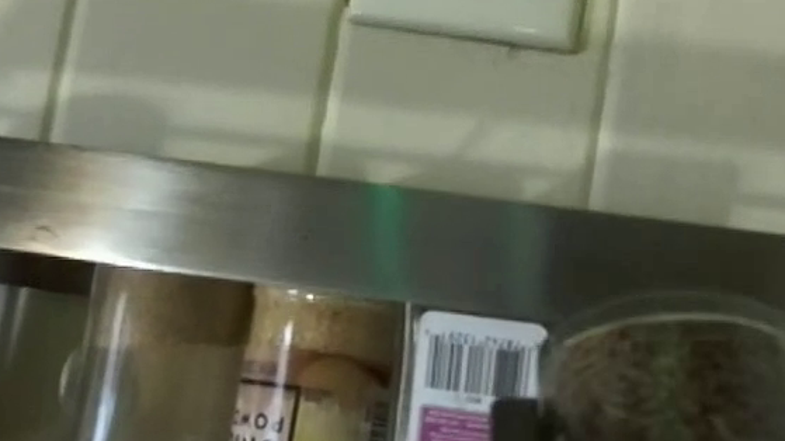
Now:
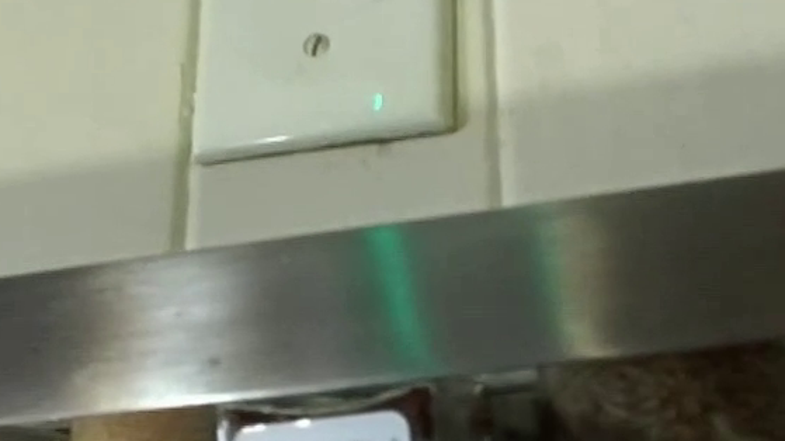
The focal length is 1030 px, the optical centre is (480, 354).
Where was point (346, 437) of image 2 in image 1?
[502, 334]
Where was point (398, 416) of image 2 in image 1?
[541, 328]
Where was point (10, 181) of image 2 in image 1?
out of view
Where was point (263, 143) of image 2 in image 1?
[413, 21]
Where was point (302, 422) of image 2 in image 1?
[472, 317]
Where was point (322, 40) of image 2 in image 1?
out of view
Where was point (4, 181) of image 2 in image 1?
out of view
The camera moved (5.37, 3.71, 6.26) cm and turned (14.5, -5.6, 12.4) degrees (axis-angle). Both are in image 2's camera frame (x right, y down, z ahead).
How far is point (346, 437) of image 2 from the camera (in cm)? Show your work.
Match in image 1: (502, 334)
Lens distortion: small
Corrected for the turn = (502, 334) rotated by (-14.5, 5.6, -12.4) degrees = (629, 582)
Parallax in x = 629 − 346 = 283 px
Pixels from centre = 629 − 480 = 149 px
Depth = (focal length × move right − pixels from centre × move ahead) ÷ parallax = (1030 × 5.37 − 149 × 6.26) ÷ 283 = (5531.1 − 932.74) ÷ 283 = 4598.36 ÷ 283 = 16.2 cm
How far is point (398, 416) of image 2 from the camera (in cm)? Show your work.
Match in image 1: (541, 328)
Lens distortion: small
Corrected for the turn = (541, 328) rotated by (-14.5, 5.6, -12.4) degrees = (667, 568)
Parallax in x = 667 − 398 = 269 px
Pixels from centre = 667 − 480 = 187 px
Depth = (focal length × move right − pixels from centre × move ahead) ÷ parallax = (1030 × 5.37 − 187 × 6.26) ÷ 269 = (5531.1 − 1170.62) ÷ 269 = 4360.48 ÷ 269 = 16.2 cm
